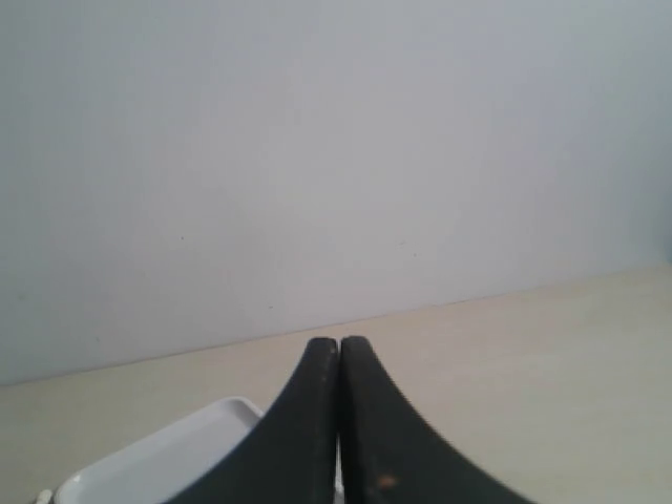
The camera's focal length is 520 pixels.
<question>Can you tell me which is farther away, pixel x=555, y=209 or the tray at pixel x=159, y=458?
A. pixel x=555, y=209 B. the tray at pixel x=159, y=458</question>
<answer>A</answer>
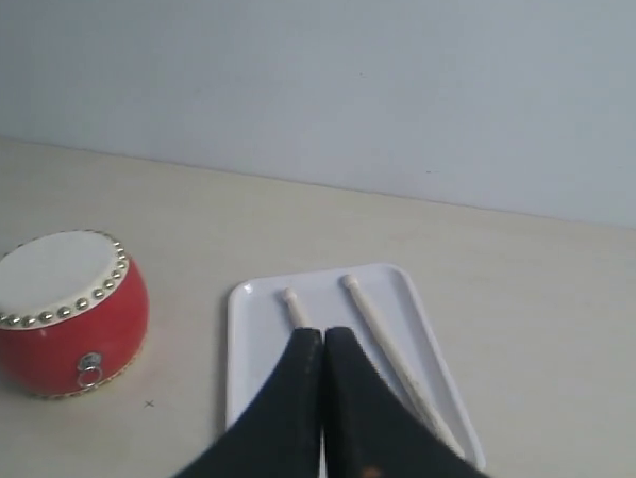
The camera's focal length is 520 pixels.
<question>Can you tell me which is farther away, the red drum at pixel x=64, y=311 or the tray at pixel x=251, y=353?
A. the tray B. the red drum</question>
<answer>A</answer>
